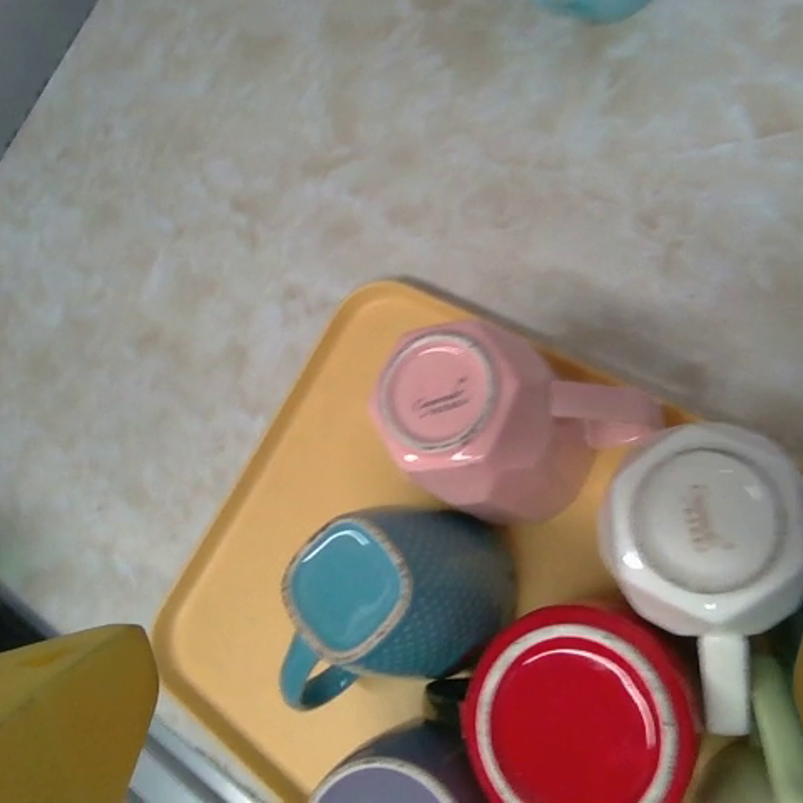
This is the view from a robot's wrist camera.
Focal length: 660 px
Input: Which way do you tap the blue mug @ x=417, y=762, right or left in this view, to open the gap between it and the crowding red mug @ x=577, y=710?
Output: left
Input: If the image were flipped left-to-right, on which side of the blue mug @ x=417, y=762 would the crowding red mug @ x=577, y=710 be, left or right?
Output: left
